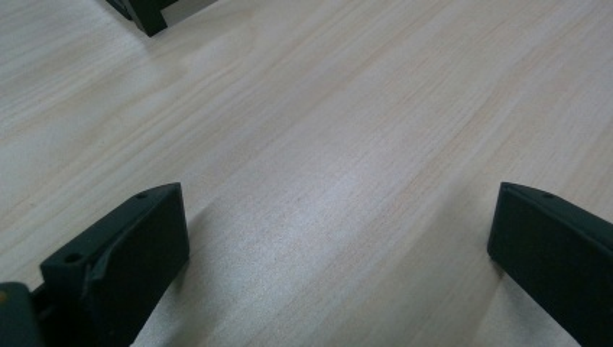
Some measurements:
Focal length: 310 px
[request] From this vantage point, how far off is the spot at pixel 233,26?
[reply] ~14.7 cm
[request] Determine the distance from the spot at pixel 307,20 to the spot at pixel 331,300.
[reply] ~12.3 cm
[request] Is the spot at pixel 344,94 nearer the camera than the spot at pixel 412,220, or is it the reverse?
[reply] the spot at pixel 412,220
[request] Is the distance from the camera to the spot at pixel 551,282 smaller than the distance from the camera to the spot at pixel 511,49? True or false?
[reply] true
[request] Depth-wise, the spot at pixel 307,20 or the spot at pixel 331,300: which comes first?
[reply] the spot at pixel 331,300
